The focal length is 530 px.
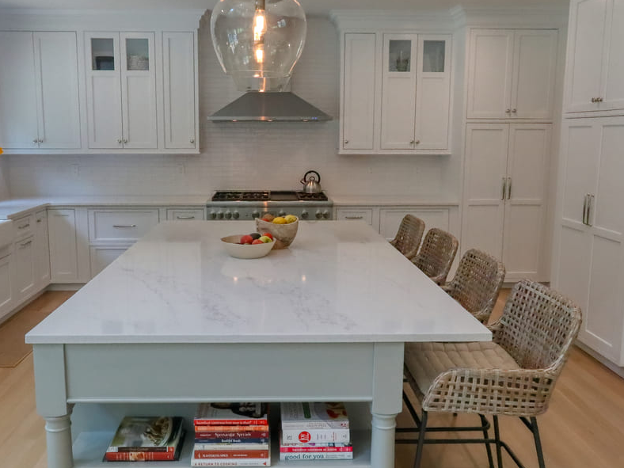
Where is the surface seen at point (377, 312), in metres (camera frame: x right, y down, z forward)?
(0.22, 0.27, 1.86)

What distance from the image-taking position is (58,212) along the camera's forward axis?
4719mm

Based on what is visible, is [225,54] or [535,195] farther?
[535,195]

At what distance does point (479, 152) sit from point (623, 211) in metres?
1.86

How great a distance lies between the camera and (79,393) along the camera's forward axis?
1656mm

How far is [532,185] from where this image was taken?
5.04m

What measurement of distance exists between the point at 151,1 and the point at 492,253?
3817 millimetres

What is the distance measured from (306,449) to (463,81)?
395cm

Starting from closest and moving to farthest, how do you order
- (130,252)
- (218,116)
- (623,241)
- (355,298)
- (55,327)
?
(55,327) → (355,298) → (130,252) → (623,241) → (218,116)

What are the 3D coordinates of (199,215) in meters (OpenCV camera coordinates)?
(-1.06, -0.18, 4.89)

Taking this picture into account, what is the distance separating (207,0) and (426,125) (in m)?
2.31

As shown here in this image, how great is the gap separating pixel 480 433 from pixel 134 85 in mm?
3998

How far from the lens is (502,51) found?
4.79 meters

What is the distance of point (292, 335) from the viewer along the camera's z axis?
1.64 meters

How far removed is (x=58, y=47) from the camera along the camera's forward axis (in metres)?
4.66

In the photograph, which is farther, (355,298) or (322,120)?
(322,120)

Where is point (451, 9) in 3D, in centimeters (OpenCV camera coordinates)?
(126, -204, 480)

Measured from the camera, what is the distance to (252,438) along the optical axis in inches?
71.6

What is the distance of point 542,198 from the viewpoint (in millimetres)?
5077

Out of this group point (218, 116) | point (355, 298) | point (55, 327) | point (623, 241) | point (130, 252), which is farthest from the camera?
point (218, 116)

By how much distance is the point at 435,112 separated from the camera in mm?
5072

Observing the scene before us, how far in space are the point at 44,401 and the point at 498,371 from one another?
1.44 meters
